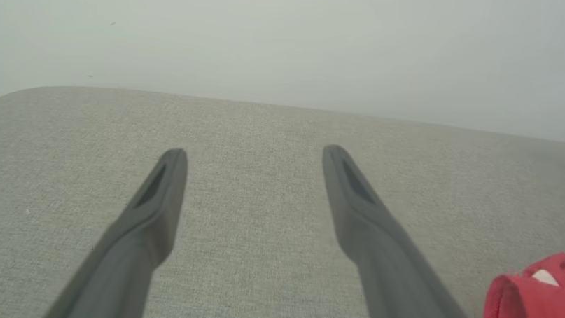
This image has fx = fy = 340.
closer to camera: the spot at pixel 61,59 or the spot at pixel 167,212?
The spot at pixel 167,212
Can you tell how far the spot at pixel 130,113 is from the camera (millimeters)? A rough figure will do.
425 millimeters
Depth to the spot at pixel 499,288, please. Give it in millimeters. A rough figure will do.
195 millimeters
Relative to the camera, is the spot at pixel 291,36 nearer than the spot at pixel 295,136?
No
